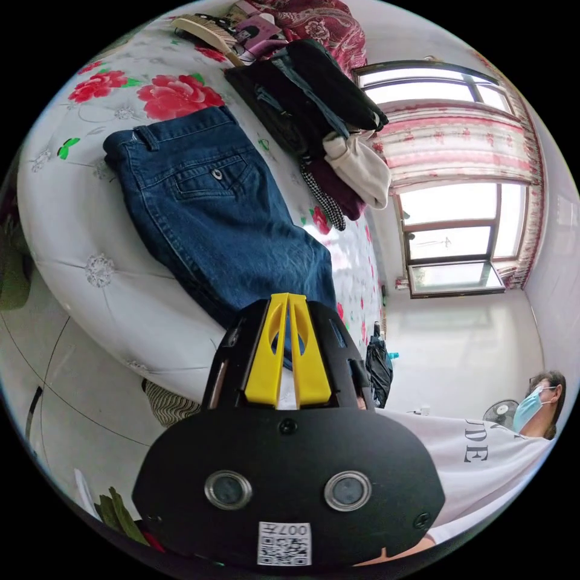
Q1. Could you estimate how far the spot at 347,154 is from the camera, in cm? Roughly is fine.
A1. approx. 37 centimetres

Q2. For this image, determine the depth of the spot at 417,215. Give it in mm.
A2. approx. 1802 millimetres

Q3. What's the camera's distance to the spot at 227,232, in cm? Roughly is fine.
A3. approx. 21 centimetres

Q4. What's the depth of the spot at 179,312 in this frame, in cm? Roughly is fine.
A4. approx. 17 centimetres

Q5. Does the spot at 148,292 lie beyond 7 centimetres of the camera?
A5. yes

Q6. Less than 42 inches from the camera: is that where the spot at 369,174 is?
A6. yes

